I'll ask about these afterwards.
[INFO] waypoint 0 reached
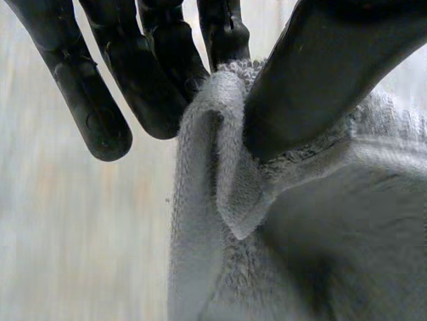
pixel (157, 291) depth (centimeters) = 51.1
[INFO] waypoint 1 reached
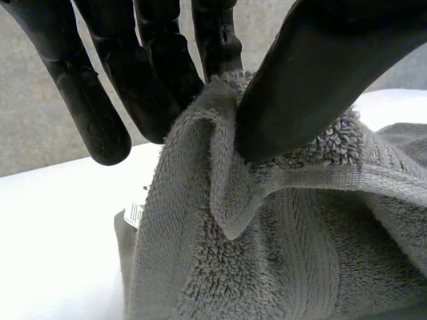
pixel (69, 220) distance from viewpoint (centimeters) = 38.5
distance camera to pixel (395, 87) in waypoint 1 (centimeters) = 100.5
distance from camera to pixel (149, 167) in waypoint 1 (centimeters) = 54.5
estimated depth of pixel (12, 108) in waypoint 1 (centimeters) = 56.7
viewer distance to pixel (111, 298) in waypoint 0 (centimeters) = 49.2
